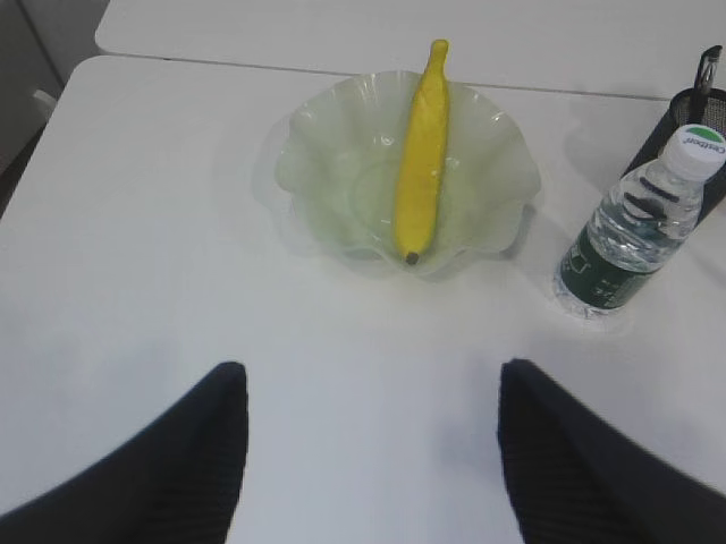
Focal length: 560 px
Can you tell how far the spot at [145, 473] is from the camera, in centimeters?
7.7 cm.
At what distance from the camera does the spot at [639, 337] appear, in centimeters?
45.1 cm.
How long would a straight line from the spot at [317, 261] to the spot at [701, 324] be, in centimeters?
32.0 cm.
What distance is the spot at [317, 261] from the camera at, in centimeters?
47.1 cm.
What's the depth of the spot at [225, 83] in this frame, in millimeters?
581 mm.
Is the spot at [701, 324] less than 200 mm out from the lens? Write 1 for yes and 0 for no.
0
